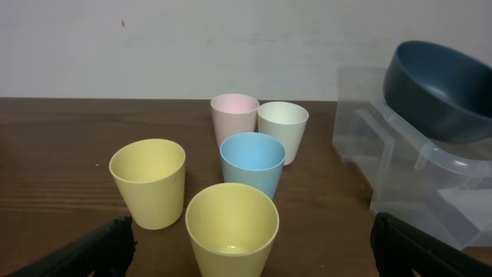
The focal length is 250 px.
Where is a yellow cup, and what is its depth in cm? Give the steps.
Position in the image: (147, 162)
Edge pixels: (147, 139), (147, 228)
Size in pixels = 228 - 139 = 89 px
Actual size ≈ 10.1 cm
Depth = focal length * actual size / size in pixels = 250 * 10.1 / 89 = 28.4 cm
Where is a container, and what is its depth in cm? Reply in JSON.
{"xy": [427, 175], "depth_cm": 23.6}
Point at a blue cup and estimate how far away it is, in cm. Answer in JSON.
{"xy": [251, 150], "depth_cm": 32.1}
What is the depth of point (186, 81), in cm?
57.1
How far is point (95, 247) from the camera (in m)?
0.073
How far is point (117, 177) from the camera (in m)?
0.232
